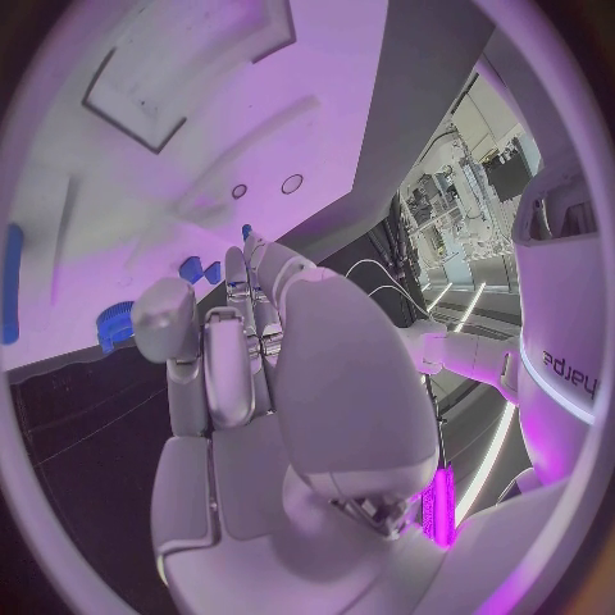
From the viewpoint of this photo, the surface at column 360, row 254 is 63.1 centimeters away.
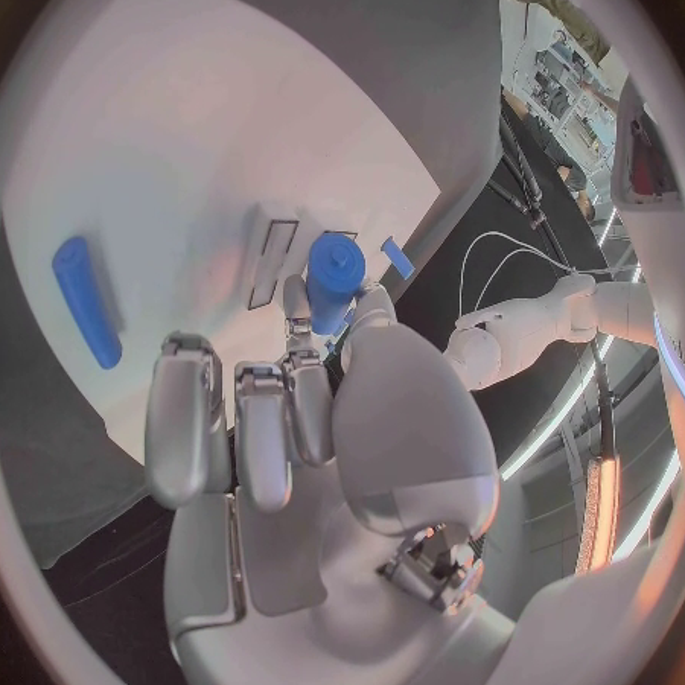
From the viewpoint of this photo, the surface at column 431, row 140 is 14.6 centimeters away.
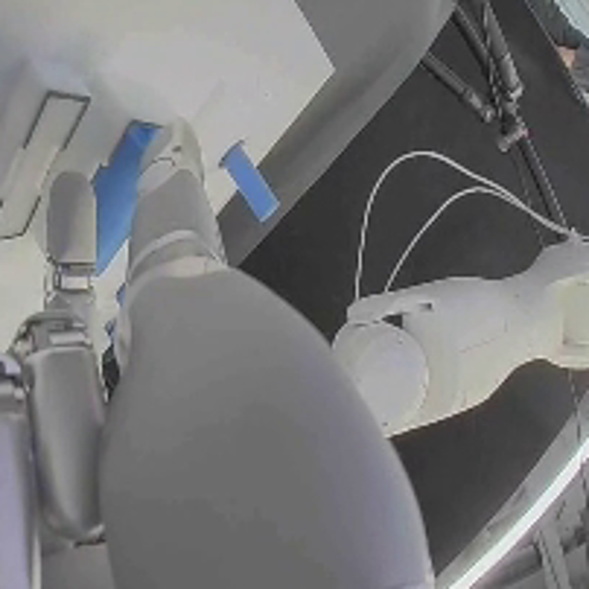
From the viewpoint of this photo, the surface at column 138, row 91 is 14.1 centimeters away.
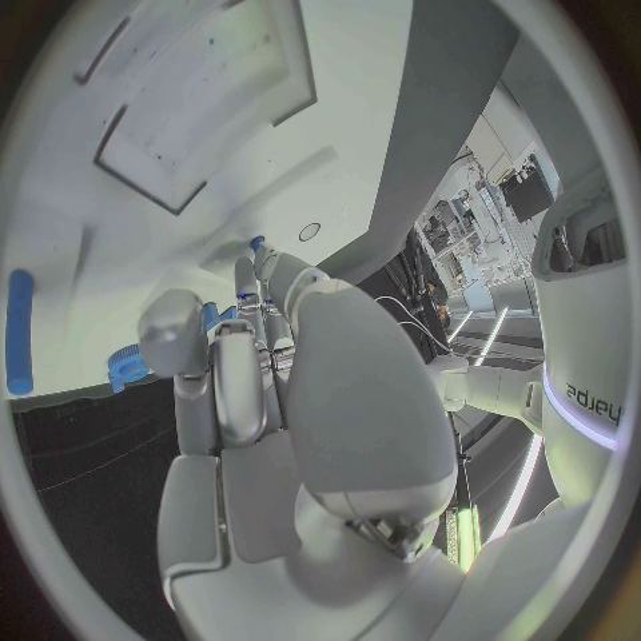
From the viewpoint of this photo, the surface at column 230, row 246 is 11.8 centimeters away.
